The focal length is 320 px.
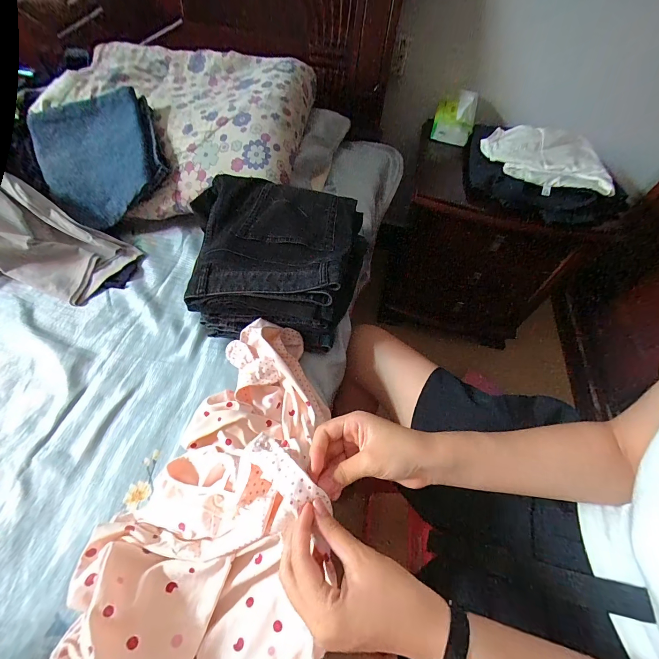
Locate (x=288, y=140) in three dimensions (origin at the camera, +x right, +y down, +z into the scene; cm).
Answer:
(-7.9, -36.5, 61.4)

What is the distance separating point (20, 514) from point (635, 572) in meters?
0.644

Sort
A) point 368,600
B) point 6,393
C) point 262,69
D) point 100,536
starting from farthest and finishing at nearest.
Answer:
point 262,69, point 6,393, point 100,536, point 368,600

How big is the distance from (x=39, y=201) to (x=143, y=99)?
267 mm

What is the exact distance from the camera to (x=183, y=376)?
0.490m

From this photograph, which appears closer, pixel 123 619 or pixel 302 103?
pixel 123 619

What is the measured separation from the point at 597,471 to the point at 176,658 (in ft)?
1.378

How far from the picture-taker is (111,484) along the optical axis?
40.7 cm

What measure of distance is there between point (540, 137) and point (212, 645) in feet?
3.719

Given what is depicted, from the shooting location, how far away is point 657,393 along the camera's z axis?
0.270m

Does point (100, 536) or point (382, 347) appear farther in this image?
point (382, 347)

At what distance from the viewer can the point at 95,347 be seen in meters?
0.513

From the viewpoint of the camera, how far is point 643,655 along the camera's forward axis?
25.0 centimetres

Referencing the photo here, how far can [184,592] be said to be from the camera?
1.058ft

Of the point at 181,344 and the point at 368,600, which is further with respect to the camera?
the point at 181,344

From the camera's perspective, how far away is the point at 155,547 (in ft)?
1.088

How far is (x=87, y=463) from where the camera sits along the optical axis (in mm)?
422

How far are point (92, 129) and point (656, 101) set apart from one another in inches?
51.70

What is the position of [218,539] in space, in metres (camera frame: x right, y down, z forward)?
(-0.118, 0.223, 0.337)

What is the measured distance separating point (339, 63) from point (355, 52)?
9.0 centimetres

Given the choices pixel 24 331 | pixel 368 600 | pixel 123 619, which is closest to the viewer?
pixel 368 600

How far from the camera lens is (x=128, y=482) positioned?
0.409 meters

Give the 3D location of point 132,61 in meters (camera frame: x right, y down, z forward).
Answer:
(-0.423, -0.577, 0.682)
